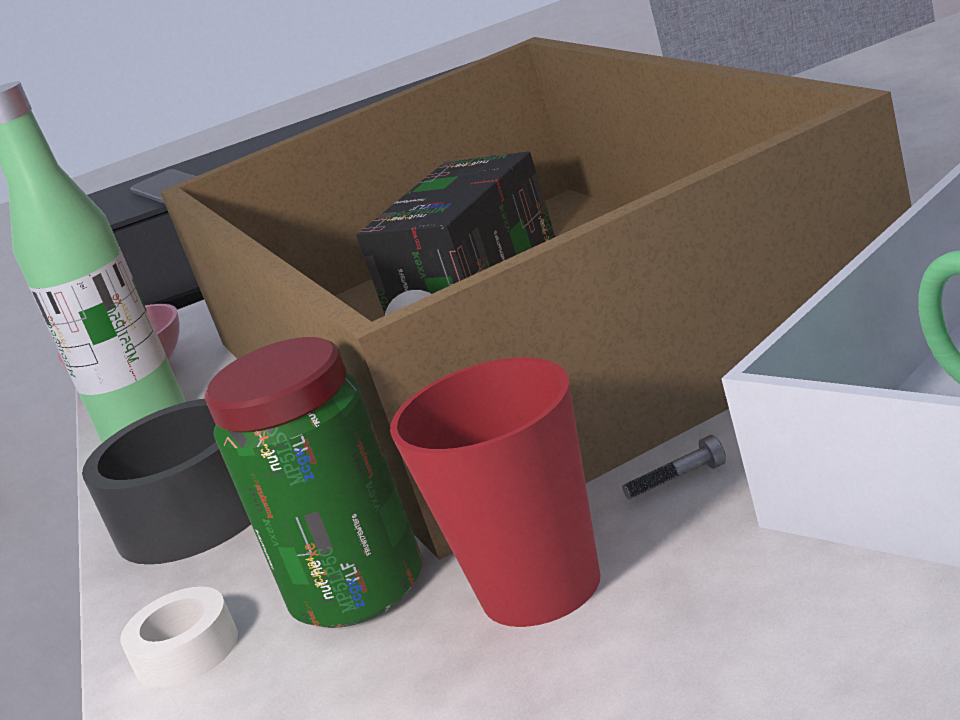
Operator: Taking 500 mm as the threshold, is the box at pixel column 456, row 225 beyond it from the camera?
Robot: yes
Operator: Taking 1200 mm as the threshold, is the spot at column 913, row 215 beyond it from the camera?
Robot: no
Operator: Taking 2000 mm as the threshold, is the bolt at pixel column 679, row 467 beyond it from the camera?
Robot: no
Operator: Taking 340 mm as the threshold, is the spot at column 889, row 355 beyond it from the camera?
Robot: yes
Operator: Taking 1400 mm as the threshold, is the cup at pixel column 506, row 485 beyond it from the camera?
Robot: no
Operator: Taking 300 mm as the threshold, is the spot at column 682, row 356 beyond it from the camera?
Robot: yes
